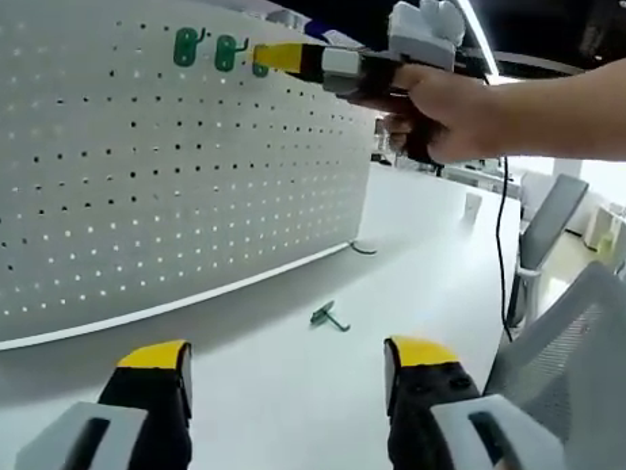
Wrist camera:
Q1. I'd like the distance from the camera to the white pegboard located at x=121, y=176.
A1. about 0.234 m

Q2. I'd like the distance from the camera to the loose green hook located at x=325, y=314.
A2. about 0.373 m

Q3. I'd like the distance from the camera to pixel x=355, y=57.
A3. about 0.203 m

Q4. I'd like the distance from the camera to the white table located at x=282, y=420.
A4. about 0.220 m

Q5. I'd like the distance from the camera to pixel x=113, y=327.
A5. about 0.274 m

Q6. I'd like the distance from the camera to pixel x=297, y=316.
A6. about 0.371 m

